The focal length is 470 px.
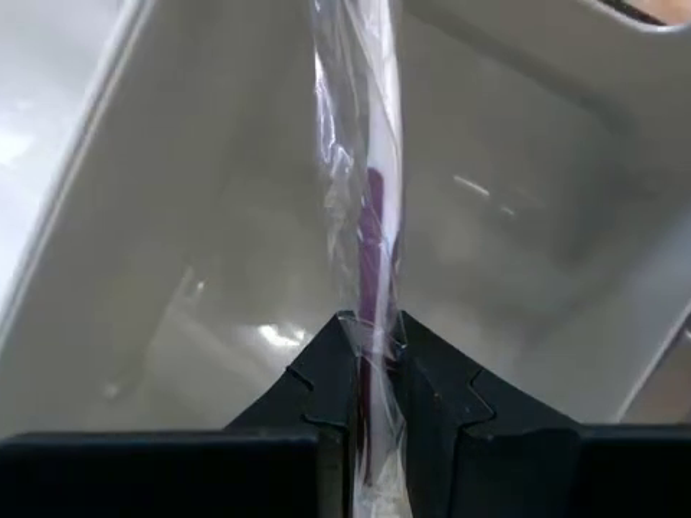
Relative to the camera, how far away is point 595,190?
16.0 cm

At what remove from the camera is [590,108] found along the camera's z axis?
0.154 metres

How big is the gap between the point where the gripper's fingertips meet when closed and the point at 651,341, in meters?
0.071

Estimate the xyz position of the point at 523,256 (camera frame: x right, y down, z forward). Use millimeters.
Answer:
(62, -1, 165)

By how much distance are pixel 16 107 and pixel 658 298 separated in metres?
0.216

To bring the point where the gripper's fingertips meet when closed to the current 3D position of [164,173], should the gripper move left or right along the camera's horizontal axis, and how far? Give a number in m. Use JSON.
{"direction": "left", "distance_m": 0.056}

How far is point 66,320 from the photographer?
109mm

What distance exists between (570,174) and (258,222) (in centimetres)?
10.9

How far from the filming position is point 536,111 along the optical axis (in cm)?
15.7

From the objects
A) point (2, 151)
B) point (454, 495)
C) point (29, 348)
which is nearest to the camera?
point (454, 495)

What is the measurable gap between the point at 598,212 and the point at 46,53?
0.199 m

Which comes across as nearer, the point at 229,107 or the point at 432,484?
the point at 432,484

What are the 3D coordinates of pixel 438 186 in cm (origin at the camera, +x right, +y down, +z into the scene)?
(3.2, -2.5, 16.3)

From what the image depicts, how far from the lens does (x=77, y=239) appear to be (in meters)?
0.099

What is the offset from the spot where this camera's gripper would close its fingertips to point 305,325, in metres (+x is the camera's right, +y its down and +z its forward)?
(-0.023, 0.007, 0.063)

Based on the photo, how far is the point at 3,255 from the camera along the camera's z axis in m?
0.174

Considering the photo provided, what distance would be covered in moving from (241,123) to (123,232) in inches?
2.22

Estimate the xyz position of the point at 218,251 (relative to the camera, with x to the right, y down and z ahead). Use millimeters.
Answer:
(-46, -3, 170)

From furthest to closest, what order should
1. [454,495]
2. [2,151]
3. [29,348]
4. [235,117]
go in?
[2,151], [235,117], [29,348], [454,495]

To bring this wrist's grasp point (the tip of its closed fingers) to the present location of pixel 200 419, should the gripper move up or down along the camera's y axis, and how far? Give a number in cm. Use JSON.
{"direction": "down", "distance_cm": 4.4}

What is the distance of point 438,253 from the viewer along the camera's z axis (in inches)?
6.56

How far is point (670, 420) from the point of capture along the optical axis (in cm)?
17.0

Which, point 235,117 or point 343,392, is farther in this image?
point 235,117

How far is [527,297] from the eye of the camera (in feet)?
0.548

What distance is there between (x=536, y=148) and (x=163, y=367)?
0.156 meters

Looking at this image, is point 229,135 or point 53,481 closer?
point 53,481

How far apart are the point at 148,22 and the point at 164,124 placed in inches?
1.06
